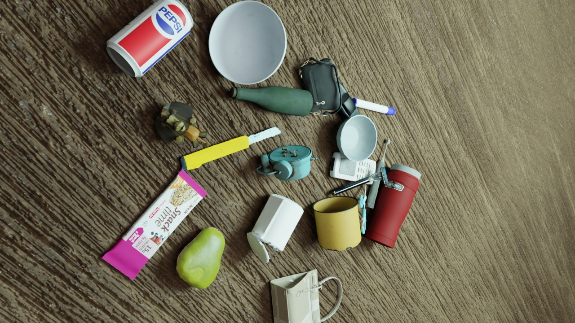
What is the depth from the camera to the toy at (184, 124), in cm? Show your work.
Opposite edges: (157, 132), (206, 132)
Actual span across the line of sight ≈ 8.5 cm
Apparent span = 206 − 157 = 49 px
Focal length ≈ 410 px
Depth = focal length × actual span / apparent span = 410 × 8.5 / 49 = 71.1 cm
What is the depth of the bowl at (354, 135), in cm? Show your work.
Opposite edges: (356, 114), (356, 161)
Actual span across the line of sight ≈ 10.6 cm
Apparent span = 161 − 114 = 47 px
Depth = focal length × actual span / apparent span = 410 × 10.6 / 47 = 92.5 cm
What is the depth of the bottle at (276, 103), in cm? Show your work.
Opposite edges: (231, 92), (313, 104)
Actual span across the line of sight ≈ 16.3 cm
Apparent span = √((313 − 231)² + (104 − 92)²) = 83 px
Depth = focal length × actual span / apparent span = 410 × 16.3 / 83 = 80.5 cm
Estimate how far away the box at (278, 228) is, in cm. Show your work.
Opposite edges: (290, 199), (256, 256)
Actual span across the line of sight ≈ 13.3 cm
Apparent span = √((290 − 256)² + (256 − 199)²) = 66 px
Depth = focal length × actual span / apparent span = 410 × 13.3 / 66 = 82.6 cm
